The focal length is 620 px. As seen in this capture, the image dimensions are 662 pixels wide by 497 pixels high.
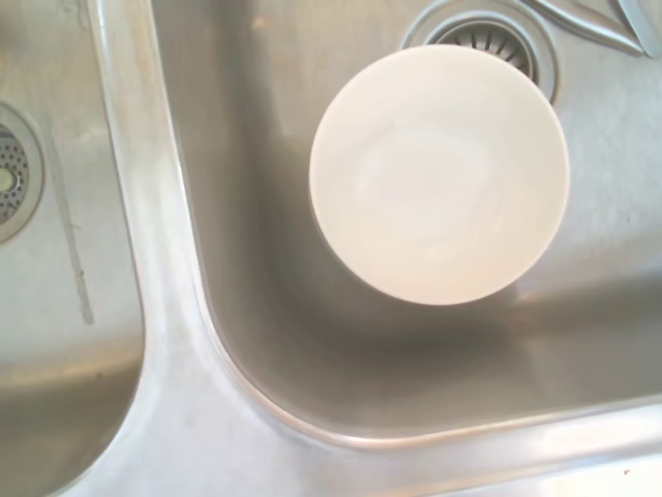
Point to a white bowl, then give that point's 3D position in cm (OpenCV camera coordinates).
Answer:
(440, 174), at (6.3, -4.9, 38.8)

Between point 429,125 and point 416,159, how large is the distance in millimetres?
22

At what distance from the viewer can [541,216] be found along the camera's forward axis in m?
0.36

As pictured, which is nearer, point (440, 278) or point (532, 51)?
point (440, 278)

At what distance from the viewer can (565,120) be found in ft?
1.51

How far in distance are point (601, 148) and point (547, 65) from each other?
7.3 centimetres

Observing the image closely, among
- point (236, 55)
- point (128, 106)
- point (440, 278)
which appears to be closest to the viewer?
point (128, 106)

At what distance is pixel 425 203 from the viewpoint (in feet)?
1.28

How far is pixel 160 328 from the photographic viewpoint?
27.6 cm

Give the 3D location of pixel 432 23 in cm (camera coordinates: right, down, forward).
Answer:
(6.9, -16.9, 46.0)

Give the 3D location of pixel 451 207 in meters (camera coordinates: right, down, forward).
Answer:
(0.070, -0.028, 0.388)

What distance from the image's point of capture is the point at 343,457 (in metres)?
0.28

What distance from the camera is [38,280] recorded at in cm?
47.4

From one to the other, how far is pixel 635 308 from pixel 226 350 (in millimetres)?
310

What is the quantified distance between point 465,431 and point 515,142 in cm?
17.8

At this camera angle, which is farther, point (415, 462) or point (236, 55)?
point (236, 55)

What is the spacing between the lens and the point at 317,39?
461 mm

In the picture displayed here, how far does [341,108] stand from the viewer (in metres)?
0.36
